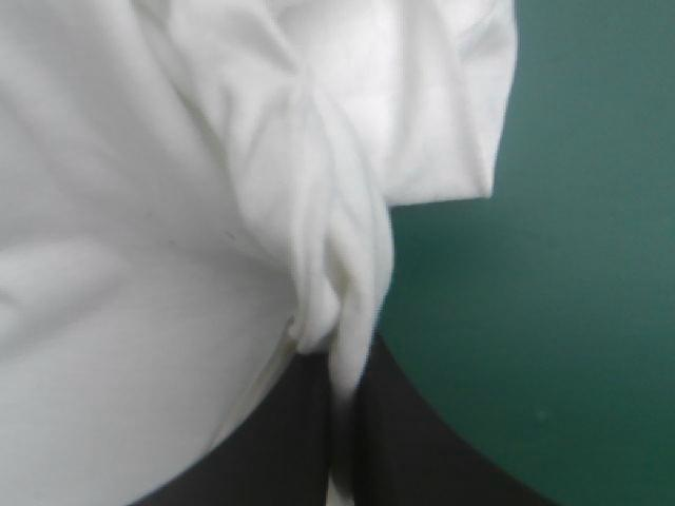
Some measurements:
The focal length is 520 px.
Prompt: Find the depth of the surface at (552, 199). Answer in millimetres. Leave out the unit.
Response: 146

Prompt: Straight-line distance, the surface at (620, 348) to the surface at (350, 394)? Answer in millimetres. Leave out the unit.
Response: 102

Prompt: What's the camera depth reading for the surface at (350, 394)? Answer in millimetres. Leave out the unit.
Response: 99

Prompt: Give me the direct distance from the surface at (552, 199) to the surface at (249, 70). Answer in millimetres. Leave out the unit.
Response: 89

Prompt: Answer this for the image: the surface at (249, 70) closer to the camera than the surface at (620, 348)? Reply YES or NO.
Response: YES

